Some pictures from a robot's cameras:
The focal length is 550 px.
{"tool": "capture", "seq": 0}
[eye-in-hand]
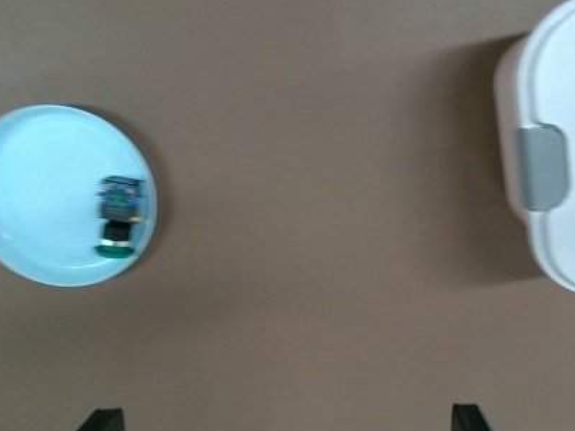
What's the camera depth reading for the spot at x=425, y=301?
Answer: The spot at x=425, y=301 appears at a camera distance of 59.6 centimeters.
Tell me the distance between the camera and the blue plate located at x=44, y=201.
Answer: The camera sees the blue plate located at x=44, y=201 at a depth of 58.1 centimeters.
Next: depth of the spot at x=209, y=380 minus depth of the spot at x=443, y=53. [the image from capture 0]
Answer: From the camera, the spot at x=209, y=380 is more distant than the spot at x=443, y=53 by 9.7 centimeters.
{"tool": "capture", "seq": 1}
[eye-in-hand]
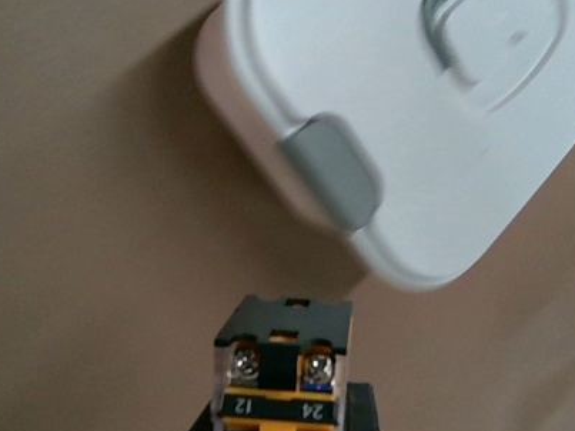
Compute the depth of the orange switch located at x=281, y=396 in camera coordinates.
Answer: From the lens, the orange switch located at x=281, y=396 is about 12.1 centimeters away.
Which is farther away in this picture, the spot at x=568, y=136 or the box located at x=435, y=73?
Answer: Out of the spot at x=568, y=136 and the box located at x=435, y=73, the one further from the camera is the spot at x=568, y=136.
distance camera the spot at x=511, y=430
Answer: Relative to the camera, the spot at x=511, y=430 sits at a depth of 61.2 centimeters.
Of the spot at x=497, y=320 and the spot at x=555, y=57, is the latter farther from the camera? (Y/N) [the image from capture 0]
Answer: N
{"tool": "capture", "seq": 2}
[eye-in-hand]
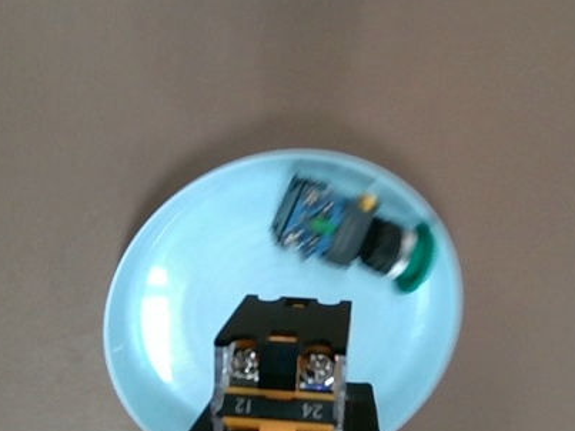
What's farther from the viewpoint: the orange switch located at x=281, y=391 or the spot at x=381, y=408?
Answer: Comparing the spot at x=381, y=408 and the orange switch located at x=281, y=391, the more distant object is the spot at x=381, y=408.
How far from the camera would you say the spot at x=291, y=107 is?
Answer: Measured from the camera, the spot at x=291, y=107 is 27.4 centimeters away.
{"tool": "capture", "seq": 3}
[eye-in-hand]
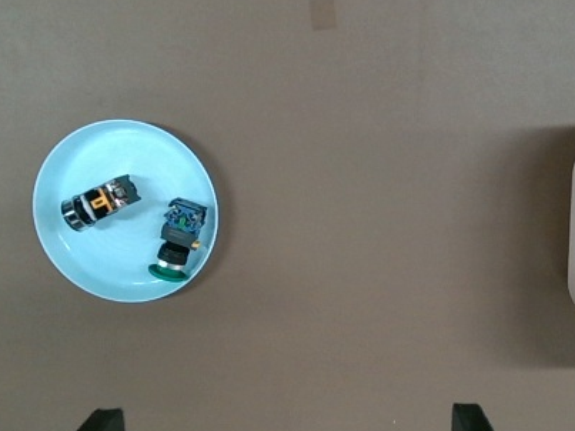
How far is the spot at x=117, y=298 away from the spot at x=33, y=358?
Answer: The distance from the spot at x=117, y=298 to the spot at x=33, y=358 is 13.0 centimeters.
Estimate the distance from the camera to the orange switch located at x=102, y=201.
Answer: The orange switch located at x=102, y=201 is at a depth of 54.3 centimeters.
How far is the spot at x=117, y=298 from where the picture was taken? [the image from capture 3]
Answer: From where the picture was taken, the spot at x=117, y=298 is about 57.7 centimeters away.
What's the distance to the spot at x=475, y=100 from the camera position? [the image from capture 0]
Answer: The spot at x=475, y=100 has a depth from the camera of 54.1 centimeters.
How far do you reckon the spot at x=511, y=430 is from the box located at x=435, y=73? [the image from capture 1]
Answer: The box located at x=435, y=73 lies at a distance from the spot at x=511, y=430 of about 47.2 centimeters.
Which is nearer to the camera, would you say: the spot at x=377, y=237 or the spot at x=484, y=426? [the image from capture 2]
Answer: Between the spot at x=484, y=426 and the spot at x=377, y=237, the nearer to the camera turns out to be the spot at x=377, y=237.
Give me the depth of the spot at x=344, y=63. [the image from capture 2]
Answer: From the look of it, the spot at x=344, y=63 is 27.2 centimeters from the camera.
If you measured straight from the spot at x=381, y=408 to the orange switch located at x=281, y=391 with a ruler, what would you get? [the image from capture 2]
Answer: The direct distance between the spot at x=381, y=408 and the orange switch located at x=281, y=391 works out to 22.3 centimeters.
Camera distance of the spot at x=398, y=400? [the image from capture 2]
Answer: The spot at x=398, y=400 lies at roughly 32.1 centimeters from the camera.
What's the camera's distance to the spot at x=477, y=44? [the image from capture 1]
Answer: The distance between the lens and the spot at x=477, y=44 is 33.0 centimeters.
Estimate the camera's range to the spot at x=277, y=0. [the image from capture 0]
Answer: The spot at x=277, y=0 lies at roughly 52.5 centimeters from the camera.
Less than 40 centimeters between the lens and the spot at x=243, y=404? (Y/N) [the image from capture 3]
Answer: N
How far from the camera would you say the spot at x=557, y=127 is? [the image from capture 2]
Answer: In camera coordinates, the spot at x=557, y=127 has a depth of 29.9 centimeters.
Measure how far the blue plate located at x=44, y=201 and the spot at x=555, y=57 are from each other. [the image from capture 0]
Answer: The distance of the blue plate located at x=44, y=201 from the spot at x=555, y=57 is about 49.2 centimeters.
